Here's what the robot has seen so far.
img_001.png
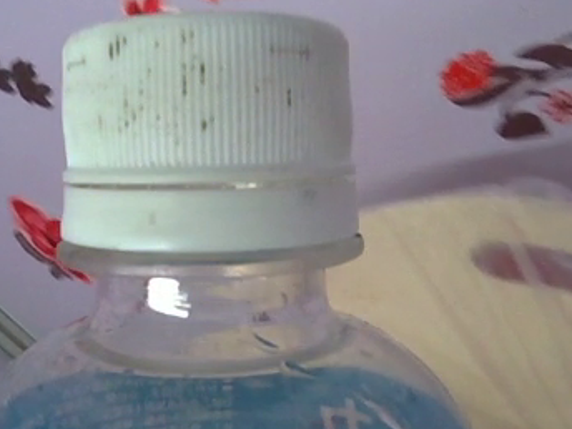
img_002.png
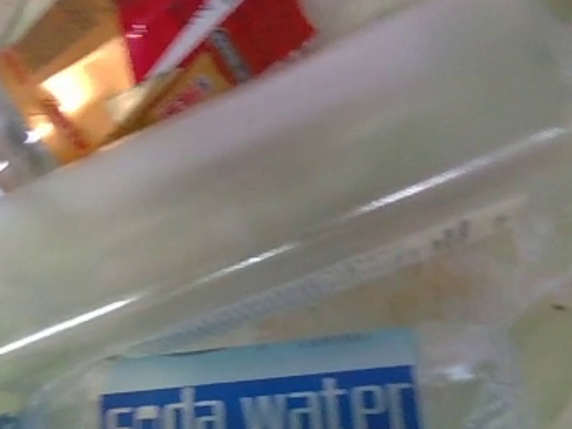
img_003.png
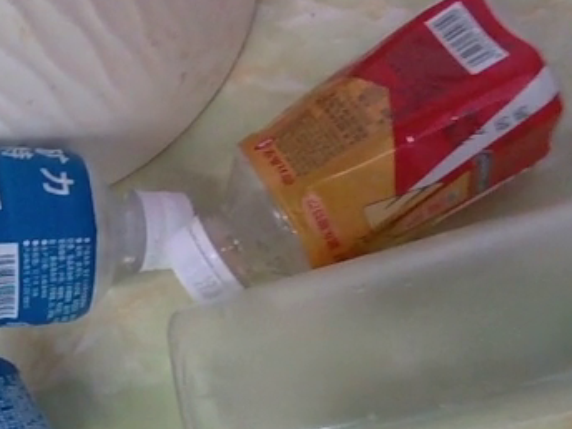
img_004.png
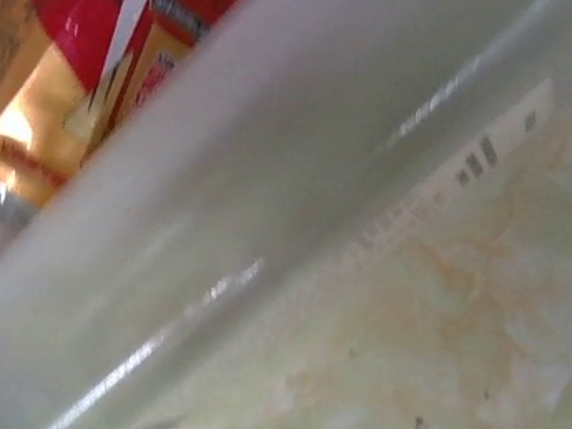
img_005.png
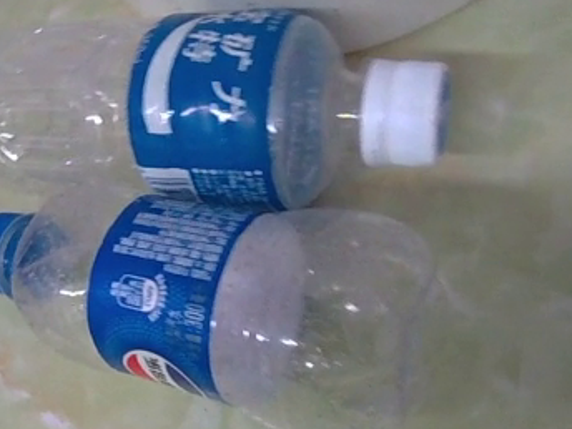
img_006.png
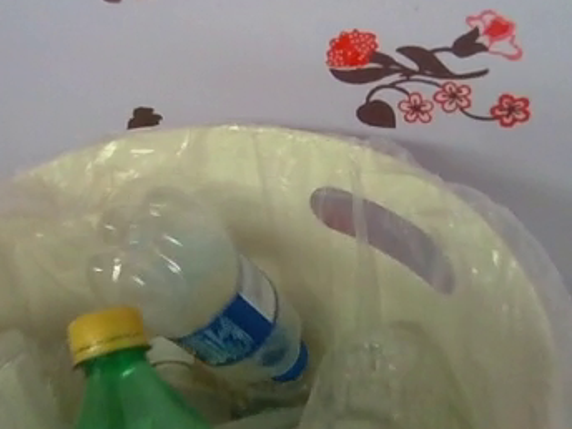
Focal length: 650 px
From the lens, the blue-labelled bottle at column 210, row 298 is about 11.1 inches away.
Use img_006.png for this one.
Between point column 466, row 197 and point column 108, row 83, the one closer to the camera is point column 466, row 197.
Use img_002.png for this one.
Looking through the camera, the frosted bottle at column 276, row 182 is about 6.4 inches away.
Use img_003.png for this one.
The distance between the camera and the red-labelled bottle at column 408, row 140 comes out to 7.9 inches.
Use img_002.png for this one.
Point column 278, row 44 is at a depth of 8.1 inches.
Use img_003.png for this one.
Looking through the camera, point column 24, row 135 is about 8.8 inches away.
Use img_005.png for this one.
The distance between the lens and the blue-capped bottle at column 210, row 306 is 6.3 inches.
